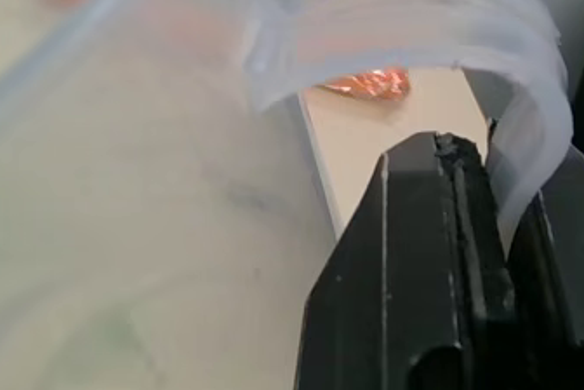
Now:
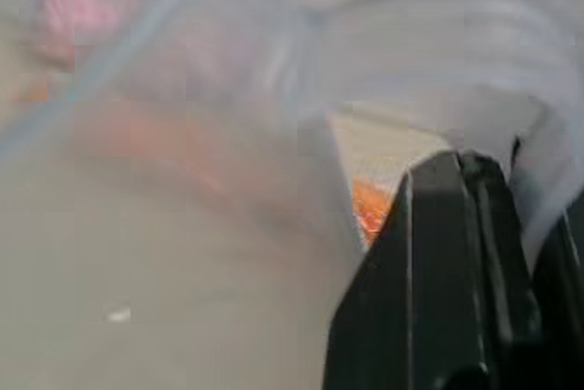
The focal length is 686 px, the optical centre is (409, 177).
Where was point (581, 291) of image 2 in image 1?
on the gripper
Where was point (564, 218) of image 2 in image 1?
on the gripper
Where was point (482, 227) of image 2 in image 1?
on the gripper
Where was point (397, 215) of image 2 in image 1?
on the gripper
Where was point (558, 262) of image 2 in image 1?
on the gripper
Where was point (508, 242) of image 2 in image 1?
on the gripper
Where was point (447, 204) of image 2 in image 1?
on the gripper
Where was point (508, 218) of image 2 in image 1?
on the gripper
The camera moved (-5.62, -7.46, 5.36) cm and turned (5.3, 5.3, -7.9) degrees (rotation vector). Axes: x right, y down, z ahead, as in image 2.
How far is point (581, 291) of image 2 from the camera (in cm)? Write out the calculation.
Same point in image 1: it moves with the camera, so can't triangulate
Depth ≈ 6.3 cm
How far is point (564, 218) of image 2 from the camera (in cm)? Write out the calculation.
Same point in image 1: it moves with the camera, so can't triangulate
Depth ≈ 6.8 cm
